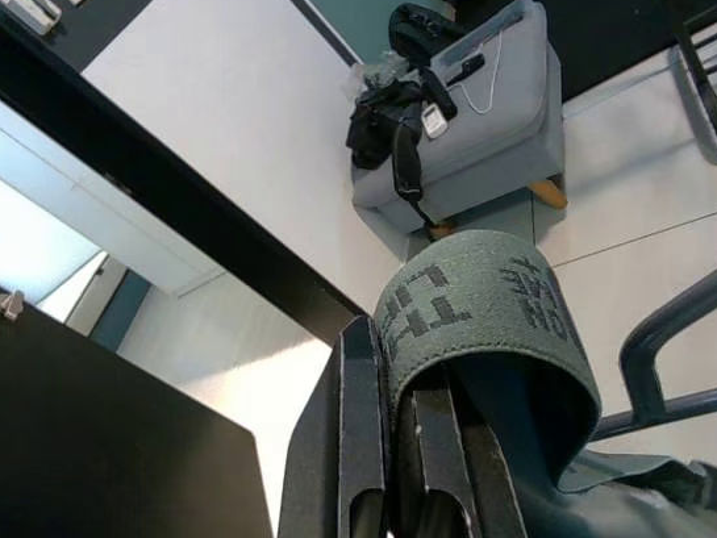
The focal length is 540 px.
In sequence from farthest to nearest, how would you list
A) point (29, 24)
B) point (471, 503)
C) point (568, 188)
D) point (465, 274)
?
point (568, 188) → point (29, 24) → point (465, 274) → point (471, 503)

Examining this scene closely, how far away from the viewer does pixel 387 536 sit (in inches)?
2.74

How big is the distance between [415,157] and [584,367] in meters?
1.142

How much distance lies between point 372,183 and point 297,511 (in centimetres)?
125.7

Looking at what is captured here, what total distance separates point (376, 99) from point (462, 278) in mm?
1245

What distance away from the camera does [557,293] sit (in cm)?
9.4

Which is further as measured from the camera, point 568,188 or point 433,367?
point 568,188

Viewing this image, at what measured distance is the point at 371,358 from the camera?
0.085 metres

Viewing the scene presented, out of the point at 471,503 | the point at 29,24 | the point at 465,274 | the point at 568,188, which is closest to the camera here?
the point at 471,503

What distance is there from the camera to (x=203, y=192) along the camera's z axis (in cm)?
108.1

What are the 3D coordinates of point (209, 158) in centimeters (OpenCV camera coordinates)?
(-31.0, -22.9, 108.6)

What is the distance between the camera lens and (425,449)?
70 mm

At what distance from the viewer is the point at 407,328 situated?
0.086 meters

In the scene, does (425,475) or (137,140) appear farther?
(137,140)

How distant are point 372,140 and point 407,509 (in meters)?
1.237

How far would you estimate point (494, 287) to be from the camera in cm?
8.5

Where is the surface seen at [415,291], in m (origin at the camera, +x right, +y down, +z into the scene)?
(0.009, 0.004, 0.090)

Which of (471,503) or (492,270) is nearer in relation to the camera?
(471,503)

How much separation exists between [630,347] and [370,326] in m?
0.228

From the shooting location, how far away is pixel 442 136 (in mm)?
1166

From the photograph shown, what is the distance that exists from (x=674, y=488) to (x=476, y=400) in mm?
73

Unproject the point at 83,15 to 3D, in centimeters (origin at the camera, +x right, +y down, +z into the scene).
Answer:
(-52.0, -48.0, 96.8)

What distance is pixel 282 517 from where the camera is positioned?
7.0 cm
